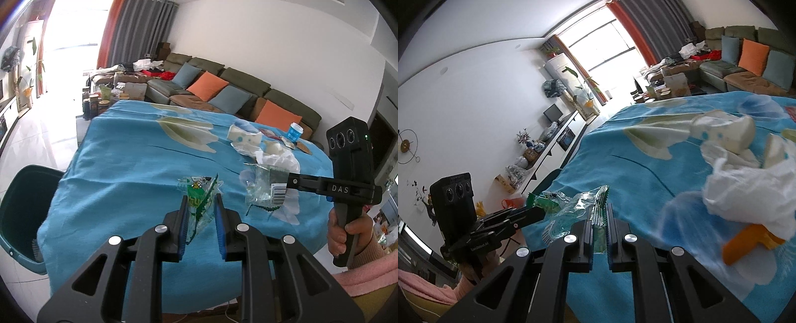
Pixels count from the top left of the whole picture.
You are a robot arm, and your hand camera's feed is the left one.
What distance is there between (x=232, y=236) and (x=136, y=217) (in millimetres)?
107

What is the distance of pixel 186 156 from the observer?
24.9 cm

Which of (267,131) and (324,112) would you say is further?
(324,112)

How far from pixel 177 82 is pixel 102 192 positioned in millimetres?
2226

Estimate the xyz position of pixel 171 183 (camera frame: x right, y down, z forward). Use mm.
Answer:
(-37, 30, 189)

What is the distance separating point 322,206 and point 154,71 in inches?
111.41

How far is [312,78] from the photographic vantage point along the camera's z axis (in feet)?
3.921

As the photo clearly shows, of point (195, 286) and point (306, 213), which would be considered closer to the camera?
point (195, 286)

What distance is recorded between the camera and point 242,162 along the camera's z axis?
292 mm

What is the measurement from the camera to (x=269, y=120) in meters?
1.369

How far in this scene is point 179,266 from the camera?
4.60 inches

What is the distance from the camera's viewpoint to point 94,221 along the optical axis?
0.117 meters

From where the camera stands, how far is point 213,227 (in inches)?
6.32

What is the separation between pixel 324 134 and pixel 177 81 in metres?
2.068

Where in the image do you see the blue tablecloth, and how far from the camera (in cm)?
(129, 154), 21.1 cm

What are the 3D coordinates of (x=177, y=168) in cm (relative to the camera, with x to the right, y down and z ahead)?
(-3.2, 1.2, 21.7)

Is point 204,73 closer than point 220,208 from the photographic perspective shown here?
No

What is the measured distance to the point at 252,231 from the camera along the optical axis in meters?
0.073
